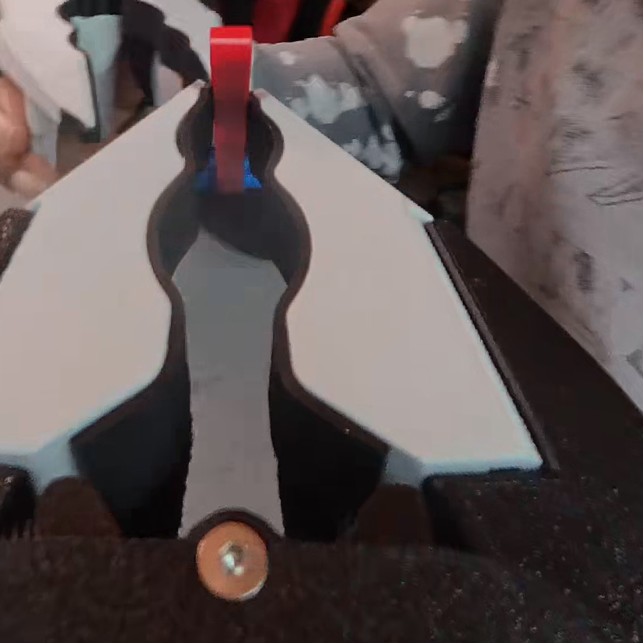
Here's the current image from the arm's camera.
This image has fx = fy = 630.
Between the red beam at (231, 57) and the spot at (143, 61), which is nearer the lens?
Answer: Weighing the spot at (143, 61) against the red beam at (231, 57) for camera distance, the nearer is the red beam at (231, 57).
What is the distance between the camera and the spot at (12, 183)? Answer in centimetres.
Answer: The camera sees the spot at (12, 183) at a depth of 22.4 cm.
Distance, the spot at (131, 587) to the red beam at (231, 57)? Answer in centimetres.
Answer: The vector from the spot at (131, 587) to the red beam at (231, 57) has a length of 9.0 cm.
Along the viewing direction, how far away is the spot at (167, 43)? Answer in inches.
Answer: From where the picture was taken, the spot at (167, 43) is about 7.7 in away.
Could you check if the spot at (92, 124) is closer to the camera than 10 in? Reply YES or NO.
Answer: YES
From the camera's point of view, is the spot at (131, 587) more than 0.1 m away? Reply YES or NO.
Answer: NO
